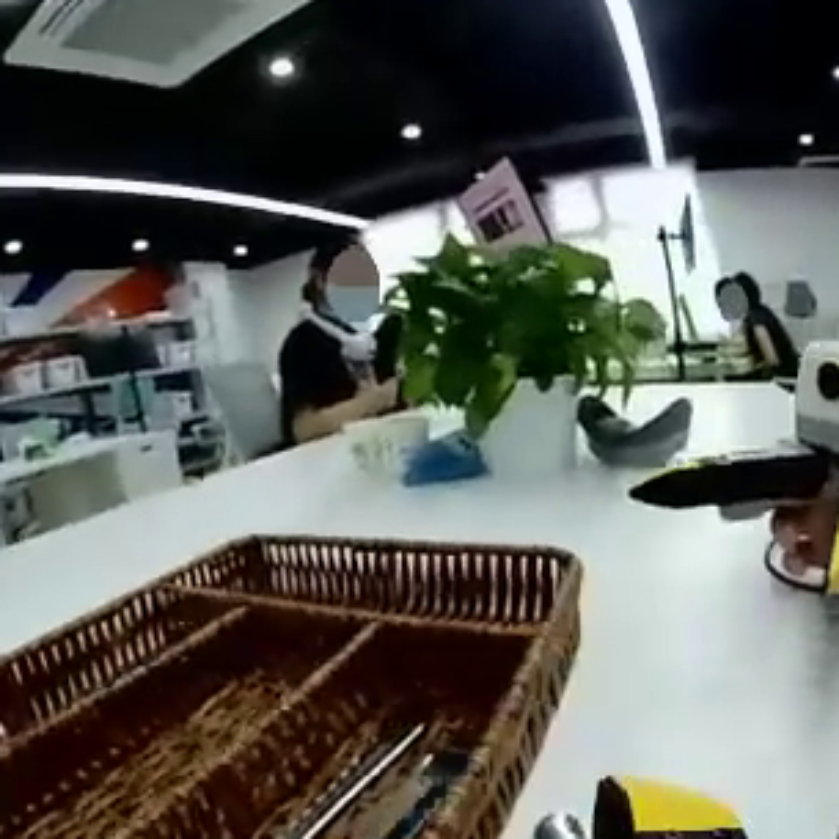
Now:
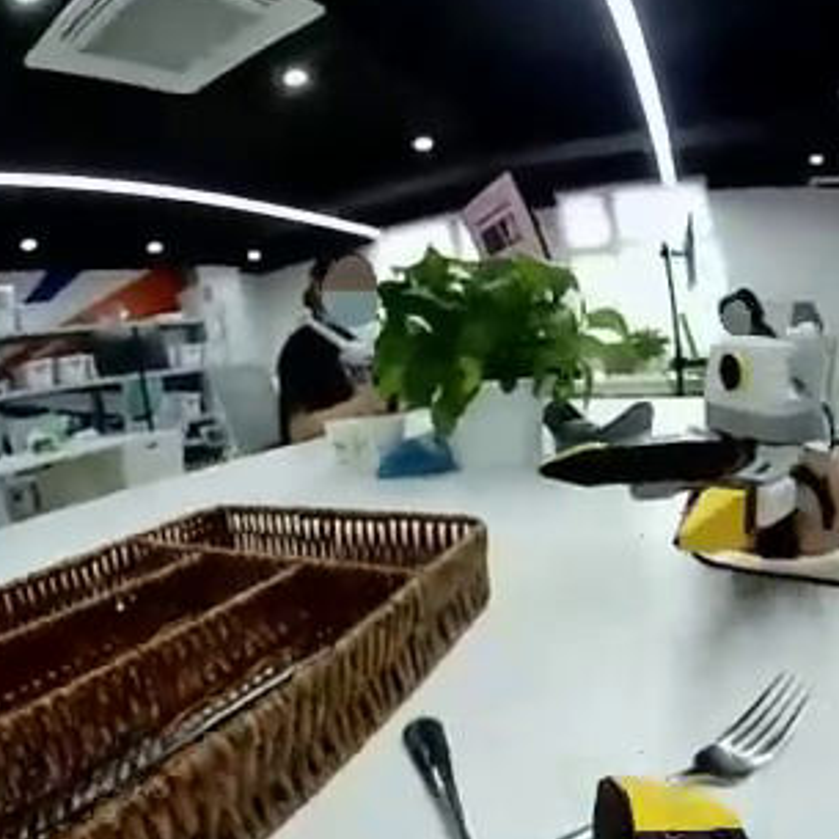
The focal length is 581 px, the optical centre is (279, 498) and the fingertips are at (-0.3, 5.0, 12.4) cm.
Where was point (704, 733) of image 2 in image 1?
out of view
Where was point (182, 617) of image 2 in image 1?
[237, 694]
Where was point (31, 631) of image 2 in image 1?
[54, 725]
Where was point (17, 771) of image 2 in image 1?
out of view
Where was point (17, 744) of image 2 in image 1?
out of view
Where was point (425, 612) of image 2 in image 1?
[542, 683]
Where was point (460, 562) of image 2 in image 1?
[564, 611]
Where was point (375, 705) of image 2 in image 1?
[502, 809]
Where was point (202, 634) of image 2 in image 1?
[276, 728]
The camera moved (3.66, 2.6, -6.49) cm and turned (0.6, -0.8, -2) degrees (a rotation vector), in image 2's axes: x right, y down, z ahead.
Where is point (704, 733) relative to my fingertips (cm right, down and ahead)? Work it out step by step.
Same point in image 1: out of view, so can't triangulate
Estimated depth ~ 18.1 cm
Right of the camera ~ 17.9 cm
Down from the camera ~ 9.8 cm
Offset = (right, down, depth) - fingertips = (17.9, 9.8, 18.1) - (-0.3, 5.0, 12.4) = (18.2, 4.8, 5.7) cm
Is that point where the fingertips would close? no
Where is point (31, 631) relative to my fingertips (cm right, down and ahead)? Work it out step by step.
Same point in image 1: (54, 725)
Lens distortion: too large to triangulate
Estimated depth ~ 29.2 cm
Right of the camera ~ -13.6 cm
Down from the camera ~ 7.2 cm
Offset = (right, down, depth) - fingertips = (-13.6, 7.2, 29.2) - (-0.3, 5.0, 12.4) = (-13.3, 2.2, 16.8) cm
Is that point where the fingertips would close? no
